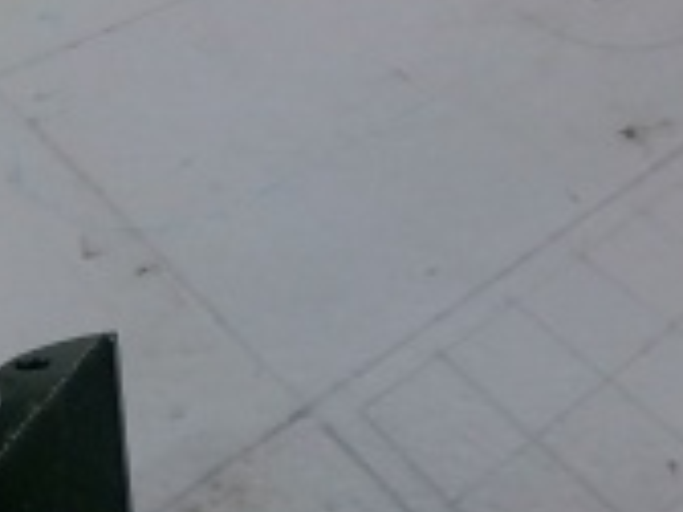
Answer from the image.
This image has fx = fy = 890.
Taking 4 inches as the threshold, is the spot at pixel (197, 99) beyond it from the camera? yes
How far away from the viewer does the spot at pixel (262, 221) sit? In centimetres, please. ~19.1 centimetres
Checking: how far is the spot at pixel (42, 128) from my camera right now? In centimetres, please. ~21.2 centimetres
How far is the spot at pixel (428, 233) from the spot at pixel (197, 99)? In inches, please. ~2.8 inches
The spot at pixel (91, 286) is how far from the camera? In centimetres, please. ~17.8 centimetres
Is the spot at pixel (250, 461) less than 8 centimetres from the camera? no
